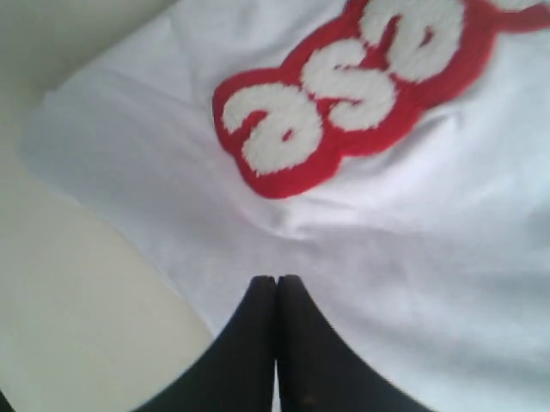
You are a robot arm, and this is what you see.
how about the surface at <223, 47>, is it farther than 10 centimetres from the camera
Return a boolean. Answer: True
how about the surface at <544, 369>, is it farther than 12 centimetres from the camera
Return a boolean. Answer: True
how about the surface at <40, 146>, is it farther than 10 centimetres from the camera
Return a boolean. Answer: True
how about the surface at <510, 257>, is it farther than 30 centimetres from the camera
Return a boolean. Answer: False
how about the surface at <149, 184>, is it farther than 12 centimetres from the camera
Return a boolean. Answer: True
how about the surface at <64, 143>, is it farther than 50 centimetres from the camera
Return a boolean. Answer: False
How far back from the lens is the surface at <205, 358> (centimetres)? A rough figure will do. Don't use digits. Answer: Eight centimetres
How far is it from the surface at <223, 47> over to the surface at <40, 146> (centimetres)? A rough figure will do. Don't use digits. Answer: Fourteen centimetres
